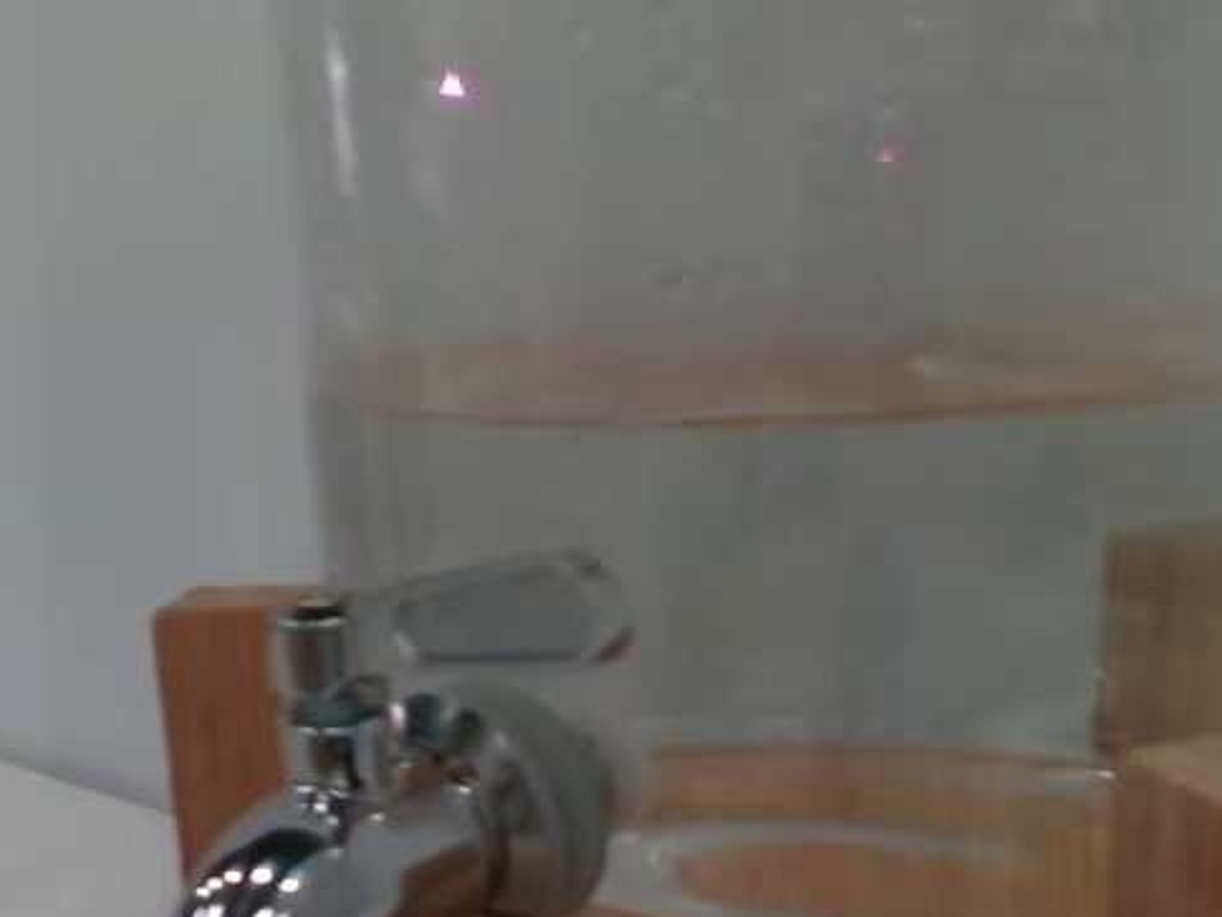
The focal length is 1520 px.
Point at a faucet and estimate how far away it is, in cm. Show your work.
Position in the image: (435, 814)
Edges: (266, 800), (573, 911)
Span in the image = sqrt((573 - 266)^2 + (911 - 800)^2) = 326 px
Actual span ≈ 4.3 cm
Distance = focal length * actual span / span in the image = 1520 * 4.3 / 326 = 20.0 cm
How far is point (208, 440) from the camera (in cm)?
47.7
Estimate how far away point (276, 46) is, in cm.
41.4
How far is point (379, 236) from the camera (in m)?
0.20
